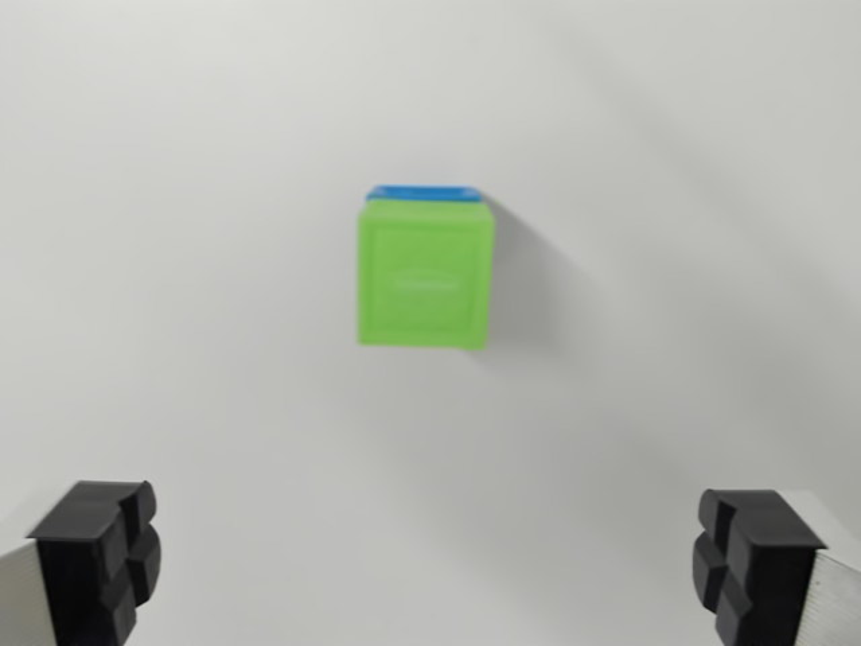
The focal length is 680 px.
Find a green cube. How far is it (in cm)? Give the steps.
Pixel: (425, 236)
Edge pixels: (359, 264), (491, 269)
Size in pixels = √((491 - 359)² + (269 - 264)²) = 132 px
True size ≈ 5.2 cm
Distance = focal length · true size / size in pixels = 680 · 5.2 / 132 = 26.8 cm
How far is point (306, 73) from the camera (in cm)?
34.8
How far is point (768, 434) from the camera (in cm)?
40.6
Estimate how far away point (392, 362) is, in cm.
39.0
